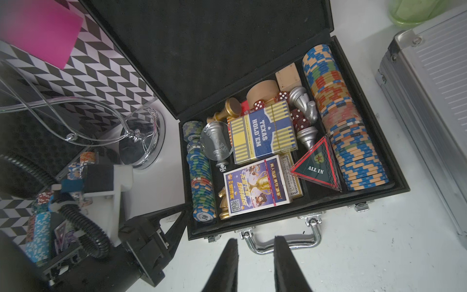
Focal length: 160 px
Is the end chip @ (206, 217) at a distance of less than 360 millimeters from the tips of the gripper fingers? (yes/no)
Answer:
yes
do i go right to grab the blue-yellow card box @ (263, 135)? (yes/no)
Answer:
yes
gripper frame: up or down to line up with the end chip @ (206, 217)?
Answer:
down
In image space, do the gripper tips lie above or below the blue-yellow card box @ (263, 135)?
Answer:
below
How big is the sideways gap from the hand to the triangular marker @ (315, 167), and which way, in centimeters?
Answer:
8.5 centimeters to the right
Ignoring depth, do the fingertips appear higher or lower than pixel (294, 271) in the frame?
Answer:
higher
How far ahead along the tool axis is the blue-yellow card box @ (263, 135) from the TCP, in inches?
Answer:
5.4 inches
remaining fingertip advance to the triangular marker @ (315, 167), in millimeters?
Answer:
102 millimeters
